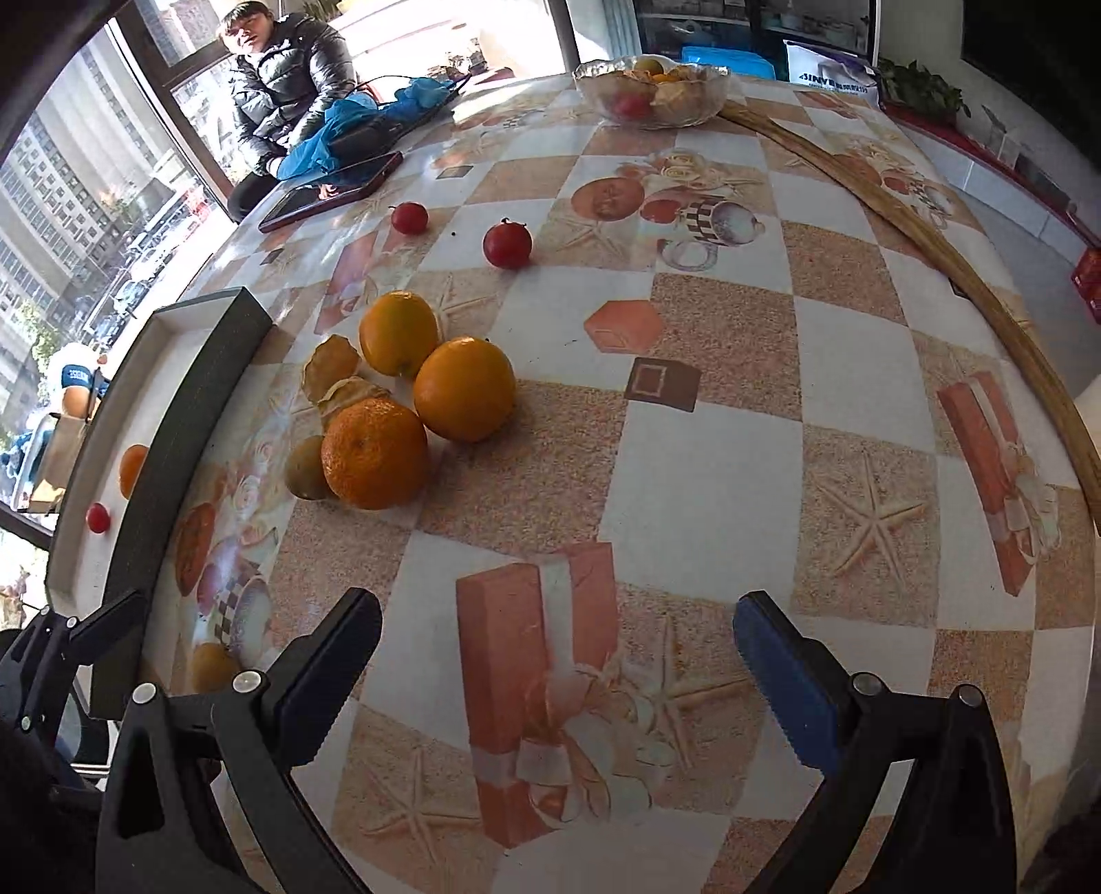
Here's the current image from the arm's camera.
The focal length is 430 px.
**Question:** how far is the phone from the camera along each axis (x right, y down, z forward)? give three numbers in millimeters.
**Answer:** (-181, -252, 280)

